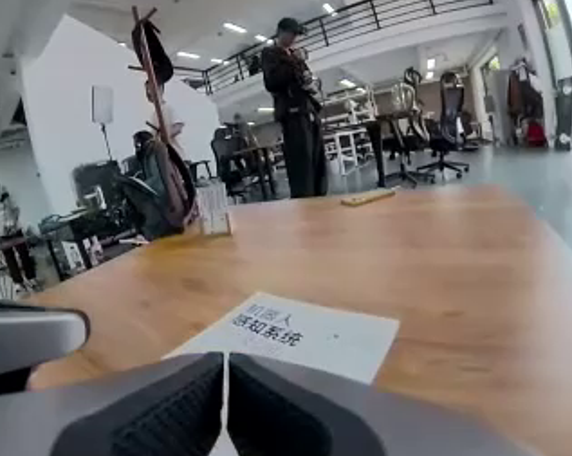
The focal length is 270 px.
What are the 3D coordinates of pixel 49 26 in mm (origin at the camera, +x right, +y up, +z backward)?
(-2014, 1860, -1499)

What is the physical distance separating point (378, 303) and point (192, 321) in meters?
0.234

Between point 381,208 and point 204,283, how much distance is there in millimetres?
489

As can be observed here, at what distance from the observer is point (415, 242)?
1.535 ft

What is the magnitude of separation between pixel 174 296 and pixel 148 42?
1113 mm

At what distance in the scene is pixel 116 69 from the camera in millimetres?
3117

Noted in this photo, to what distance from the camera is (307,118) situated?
2112 mm

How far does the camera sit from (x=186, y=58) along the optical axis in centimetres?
569.9

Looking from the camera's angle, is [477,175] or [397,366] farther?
[477,175]

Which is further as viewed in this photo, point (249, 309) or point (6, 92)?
point (6, 92)

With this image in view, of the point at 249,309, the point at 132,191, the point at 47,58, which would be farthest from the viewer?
the point at 47,58

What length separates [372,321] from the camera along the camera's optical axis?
0.291 metres

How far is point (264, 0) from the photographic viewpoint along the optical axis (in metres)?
4.812

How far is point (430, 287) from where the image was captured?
0.330 metres

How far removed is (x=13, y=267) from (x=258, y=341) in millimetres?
3798

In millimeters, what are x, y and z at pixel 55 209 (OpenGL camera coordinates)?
(-2457, 188, -2266)

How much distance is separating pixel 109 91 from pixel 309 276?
9.847 feet

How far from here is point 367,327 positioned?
28.4cm

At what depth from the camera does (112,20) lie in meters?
3.433

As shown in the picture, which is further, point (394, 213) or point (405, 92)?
point (405, 92)

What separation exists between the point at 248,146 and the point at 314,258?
368.2 cm

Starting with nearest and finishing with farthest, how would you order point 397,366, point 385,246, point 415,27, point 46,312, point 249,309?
point 46,312 → point 397,366 → point 249,309 → point 385,246 → point 415,27

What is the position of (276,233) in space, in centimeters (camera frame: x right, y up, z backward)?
(-2.1, -1.3, -66.3)
